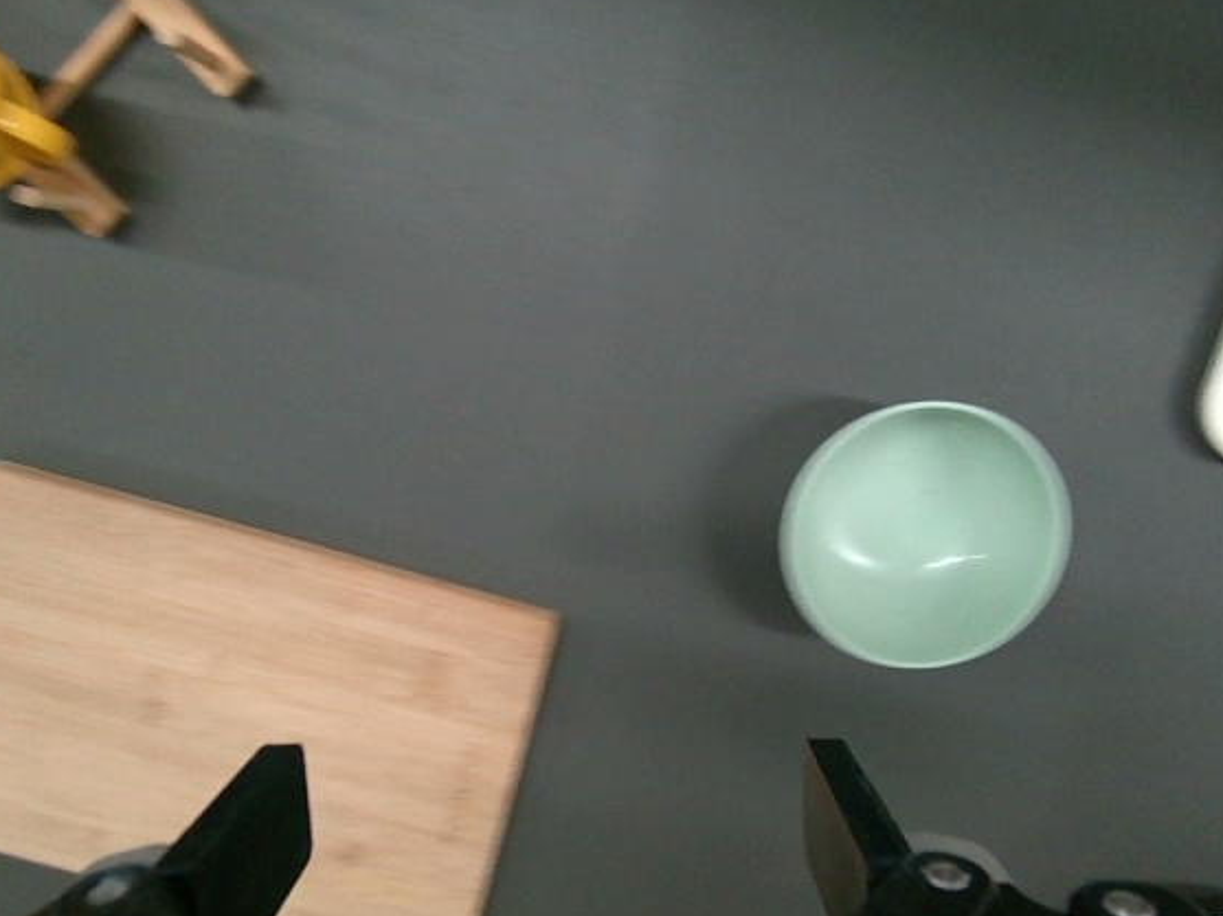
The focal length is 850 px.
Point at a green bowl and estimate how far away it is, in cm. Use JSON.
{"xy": [925, 532], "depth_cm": 45.9}
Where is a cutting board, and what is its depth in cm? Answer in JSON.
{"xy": [233, 697], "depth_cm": 48.9}
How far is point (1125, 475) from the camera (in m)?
0.459
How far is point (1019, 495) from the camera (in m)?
0.422
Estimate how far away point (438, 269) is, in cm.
45.2
